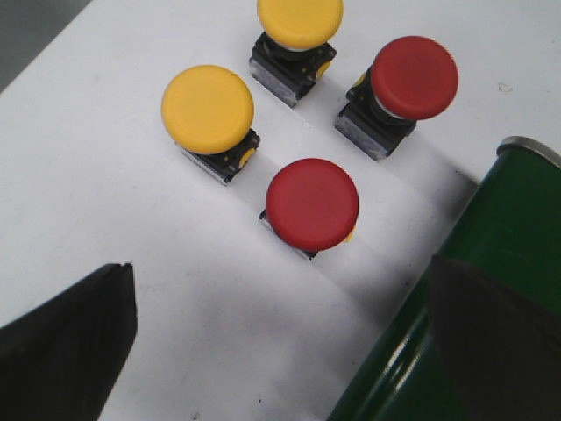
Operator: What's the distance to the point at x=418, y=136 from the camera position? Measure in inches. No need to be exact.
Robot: 10 in
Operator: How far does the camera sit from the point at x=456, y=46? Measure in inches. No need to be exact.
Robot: 11 in
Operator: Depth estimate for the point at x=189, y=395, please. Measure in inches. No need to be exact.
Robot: 9 in
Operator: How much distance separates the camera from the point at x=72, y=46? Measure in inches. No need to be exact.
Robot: 10 in
